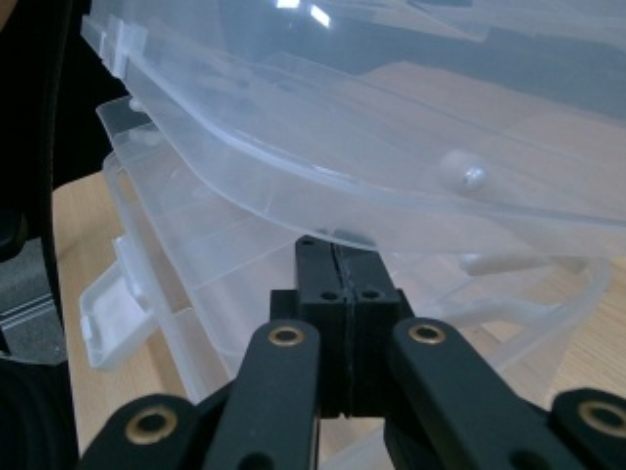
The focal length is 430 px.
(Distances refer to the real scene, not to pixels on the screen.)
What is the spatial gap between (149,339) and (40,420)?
8.7cm

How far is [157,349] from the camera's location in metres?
0.310

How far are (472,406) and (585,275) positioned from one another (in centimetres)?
30.5

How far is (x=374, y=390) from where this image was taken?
84 mm

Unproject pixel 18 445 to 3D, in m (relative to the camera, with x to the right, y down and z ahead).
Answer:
(-0.188, 0.135, 0.262)

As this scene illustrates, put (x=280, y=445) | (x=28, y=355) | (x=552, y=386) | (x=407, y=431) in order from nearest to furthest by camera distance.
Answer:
(x=280, y=445) < (x=407, y=431) < (x=552, y=386) < (x=28, y=355)

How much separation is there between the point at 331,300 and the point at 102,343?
0.207 meters

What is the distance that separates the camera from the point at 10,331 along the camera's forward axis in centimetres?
121.7

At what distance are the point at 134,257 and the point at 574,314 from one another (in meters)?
0.276

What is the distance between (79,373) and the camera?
0.303 metres

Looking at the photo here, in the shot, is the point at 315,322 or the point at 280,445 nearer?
the point at 280,445

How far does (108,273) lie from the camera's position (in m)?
0.268

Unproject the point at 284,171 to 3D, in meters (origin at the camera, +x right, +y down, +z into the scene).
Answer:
(-0.007, -0.015, 0.100)

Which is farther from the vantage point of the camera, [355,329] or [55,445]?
[55,445]

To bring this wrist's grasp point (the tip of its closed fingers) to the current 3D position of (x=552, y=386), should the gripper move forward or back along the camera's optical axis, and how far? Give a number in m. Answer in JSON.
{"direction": "forward", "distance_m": 0.140}

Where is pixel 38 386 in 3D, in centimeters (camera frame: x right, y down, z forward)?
(-21.1, 11.7, 31.6)

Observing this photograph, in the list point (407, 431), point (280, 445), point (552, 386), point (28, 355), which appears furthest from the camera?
point (28, 355)

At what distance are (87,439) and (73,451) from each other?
0.017 meters

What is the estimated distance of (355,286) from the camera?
86 mm

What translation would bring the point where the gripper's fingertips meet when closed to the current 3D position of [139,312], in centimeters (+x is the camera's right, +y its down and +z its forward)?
(-9.9, 3.6, 11.6)

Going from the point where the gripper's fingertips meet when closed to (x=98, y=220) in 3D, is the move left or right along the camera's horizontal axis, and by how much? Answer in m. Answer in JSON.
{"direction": "left", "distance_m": 0.245}

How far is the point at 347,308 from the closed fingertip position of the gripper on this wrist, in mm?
32

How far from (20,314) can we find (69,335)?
1184 millimetres

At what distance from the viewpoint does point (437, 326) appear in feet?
0.245

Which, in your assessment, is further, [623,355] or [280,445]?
[623,355]

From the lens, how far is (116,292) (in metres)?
0.260

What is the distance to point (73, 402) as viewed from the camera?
0.933 ft
